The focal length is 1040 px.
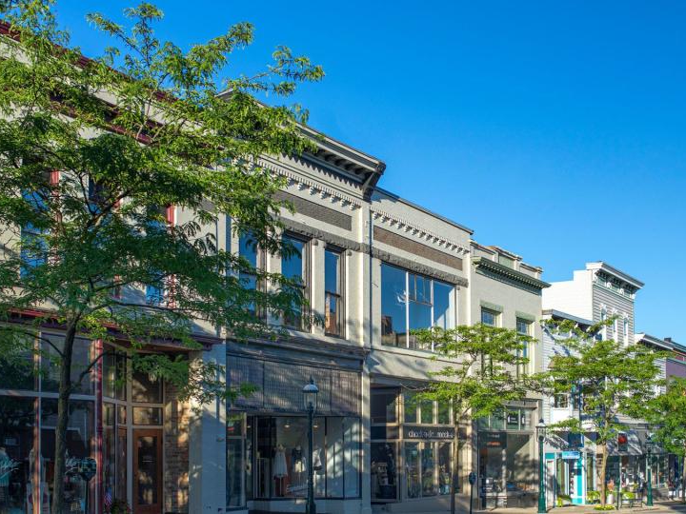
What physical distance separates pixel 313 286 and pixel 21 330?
55.6 feet

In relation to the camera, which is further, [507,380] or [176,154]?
[507,380]

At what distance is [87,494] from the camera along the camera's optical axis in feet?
79.6

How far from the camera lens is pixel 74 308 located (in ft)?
51.3

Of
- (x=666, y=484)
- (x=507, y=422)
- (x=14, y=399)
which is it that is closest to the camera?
(x=14, y=399)

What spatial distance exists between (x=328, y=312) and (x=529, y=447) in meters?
17.0

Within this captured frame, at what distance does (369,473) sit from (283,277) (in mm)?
17628

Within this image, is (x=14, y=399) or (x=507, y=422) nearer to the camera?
(x=14, y=399)

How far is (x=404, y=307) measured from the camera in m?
39.1

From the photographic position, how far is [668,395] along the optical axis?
55.9m

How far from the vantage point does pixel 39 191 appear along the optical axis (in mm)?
17814

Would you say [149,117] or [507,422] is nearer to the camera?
[149,117]

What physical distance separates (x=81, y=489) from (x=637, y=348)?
31648mm

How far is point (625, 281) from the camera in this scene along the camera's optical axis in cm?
6405

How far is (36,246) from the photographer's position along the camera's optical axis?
1783 cm

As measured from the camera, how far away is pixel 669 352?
2618 inches

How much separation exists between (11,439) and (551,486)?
105ft

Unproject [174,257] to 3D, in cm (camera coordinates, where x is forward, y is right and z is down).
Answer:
(1693, -274, 1)

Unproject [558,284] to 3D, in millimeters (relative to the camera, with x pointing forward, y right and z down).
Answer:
(60972, 12634, 1590)

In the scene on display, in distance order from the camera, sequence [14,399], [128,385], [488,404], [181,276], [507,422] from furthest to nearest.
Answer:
[507,422]
[488,404]
[128,385]
[14,399]
[181,276]

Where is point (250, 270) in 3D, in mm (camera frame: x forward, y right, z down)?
(19370, -1729, 257)

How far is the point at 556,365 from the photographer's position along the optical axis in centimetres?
4671

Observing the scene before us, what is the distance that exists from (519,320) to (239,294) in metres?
32.1
